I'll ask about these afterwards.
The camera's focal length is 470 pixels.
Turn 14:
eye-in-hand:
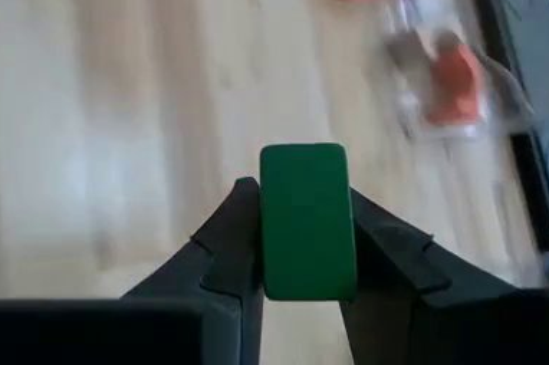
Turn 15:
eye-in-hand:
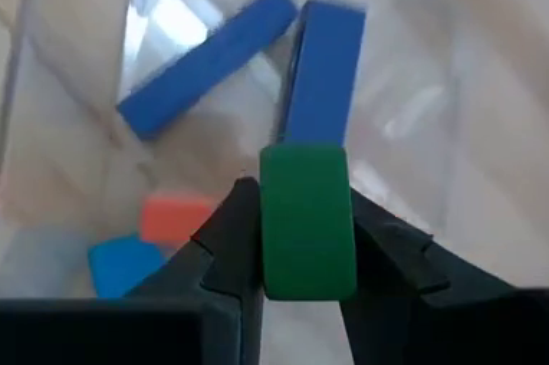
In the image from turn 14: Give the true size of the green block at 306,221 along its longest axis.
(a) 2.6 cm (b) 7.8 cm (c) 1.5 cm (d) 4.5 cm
(a)
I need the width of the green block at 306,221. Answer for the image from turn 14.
1.5 cm
